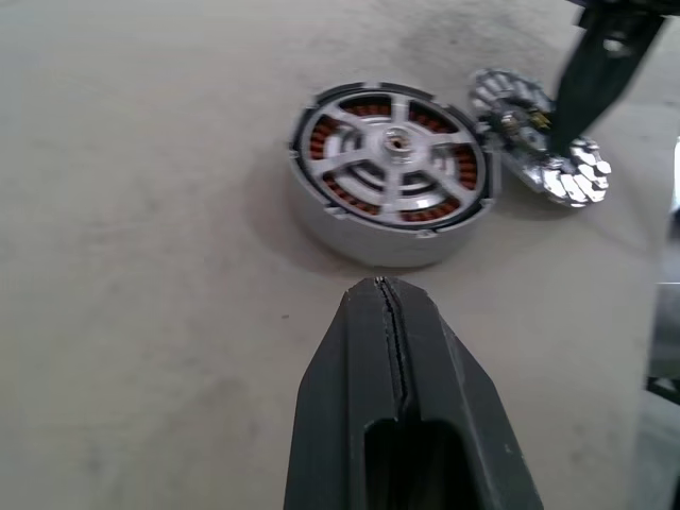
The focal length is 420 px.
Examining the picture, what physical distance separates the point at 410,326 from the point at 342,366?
0.044 ft

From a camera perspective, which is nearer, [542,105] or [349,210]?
[349,210]

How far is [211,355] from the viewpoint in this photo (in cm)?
13.4

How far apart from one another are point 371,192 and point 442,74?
0.456 ft

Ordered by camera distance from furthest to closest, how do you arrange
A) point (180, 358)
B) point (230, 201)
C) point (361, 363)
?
point (230, 201)
point (180, 358)
point (361, 363)

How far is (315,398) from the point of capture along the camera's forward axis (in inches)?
2.53

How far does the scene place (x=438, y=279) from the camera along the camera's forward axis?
0.162 metres

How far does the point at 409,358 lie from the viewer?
0.066 meters

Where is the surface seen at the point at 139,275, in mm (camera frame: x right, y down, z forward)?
(-70, 7, 147)

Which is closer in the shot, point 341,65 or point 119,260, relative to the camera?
point 119,260

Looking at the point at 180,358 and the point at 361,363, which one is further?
the point at 180,358

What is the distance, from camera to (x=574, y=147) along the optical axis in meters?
0.209

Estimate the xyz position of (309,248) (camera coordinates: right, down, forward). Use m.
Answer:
(-0.012, -0.003, 0.168)

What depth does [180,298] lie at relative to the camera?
0.473ft

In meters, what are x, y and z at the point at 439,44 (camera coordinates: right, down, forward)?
(0.067, -0.143, 0.279)

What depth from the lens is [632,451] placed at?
13.7 centimetres

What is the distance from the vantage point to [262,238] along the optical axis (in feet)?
0.545

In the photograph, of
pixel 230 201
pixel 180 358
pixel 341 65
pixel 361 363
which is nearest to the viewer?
pixel 361 363

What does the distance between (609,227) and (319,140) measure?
13.9 cm

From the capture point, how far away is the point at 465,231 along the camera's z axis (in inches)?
6.51

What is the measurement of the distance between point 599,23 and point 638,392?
6.17 inches

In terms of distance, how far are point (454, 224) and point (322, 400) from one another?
0.113 meters
